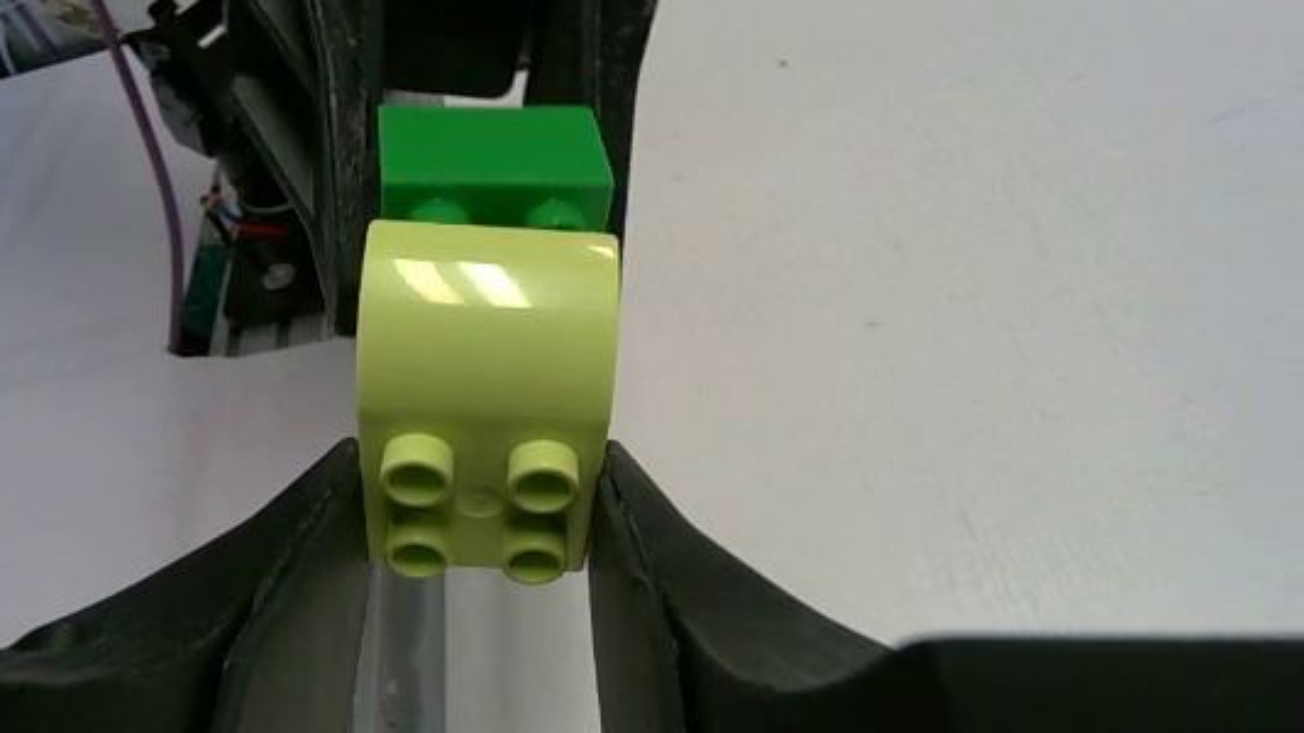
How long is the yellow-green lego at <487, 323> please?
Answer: 0.047 metres
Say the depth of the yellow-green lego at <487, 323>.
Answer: 0.115 metres
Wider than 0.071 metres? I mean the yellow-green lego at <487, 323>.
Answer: No
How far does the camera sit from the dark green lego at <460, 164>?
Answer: 0.128 metres
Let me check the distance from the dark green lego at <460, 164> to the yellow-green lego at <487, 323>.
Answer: 0.026 metres
